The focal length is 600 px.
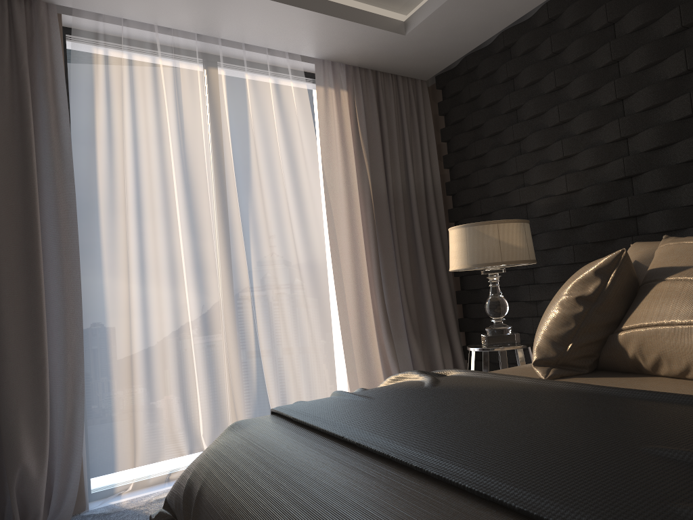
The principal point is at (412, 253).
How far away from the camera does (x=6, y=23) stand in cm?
281

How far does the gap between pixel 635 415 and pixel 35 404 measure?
2.55m

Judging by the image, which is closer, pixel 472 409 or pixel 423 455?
pixel 423 455

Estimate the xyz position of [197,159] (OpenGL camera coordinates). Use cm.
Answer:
(-119, 53, -332)

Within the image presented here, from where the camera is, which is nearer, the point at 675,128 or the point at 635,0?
the point at 675,128

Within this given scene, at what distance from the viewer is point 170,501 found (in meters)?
1.80

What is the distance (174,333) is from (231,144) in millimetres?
1127

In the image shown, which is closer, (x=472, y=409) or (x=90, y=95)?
(x=472, y=409)

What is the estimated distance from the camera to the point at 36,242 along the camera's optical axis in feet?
8.91

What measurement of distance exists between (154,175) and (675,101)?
2.66 metres

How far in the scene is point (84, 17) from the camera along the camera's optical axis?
308 cm

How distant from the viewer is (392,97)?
4287 millimetres

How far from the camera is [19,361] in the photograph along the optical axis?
8.54ft

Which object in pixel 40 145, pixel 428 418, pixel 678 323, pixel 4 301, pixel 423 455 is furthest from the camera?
pixel 40 145

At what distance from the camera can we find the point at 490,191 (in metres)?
3.94

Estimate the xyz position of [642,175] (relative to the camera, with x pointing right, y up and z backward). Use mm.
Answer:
(1132, 388, -2921)

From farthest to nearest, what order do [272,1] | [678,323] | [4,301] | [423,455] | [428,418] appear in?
[272,1] > [4,301] > [678,323] > [428,418] > [423,455]

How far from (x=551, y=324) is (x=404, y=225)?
2389mm

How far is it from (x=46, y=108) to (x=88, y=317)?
1.03m

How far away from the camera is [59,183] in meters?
2.86

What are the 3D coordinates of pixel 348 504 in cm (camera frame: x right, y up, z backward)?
(-11, -43, -102)

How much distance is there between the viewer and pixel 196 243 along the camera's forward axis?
331cm

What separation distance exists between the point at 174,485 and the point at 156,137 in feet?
6.77
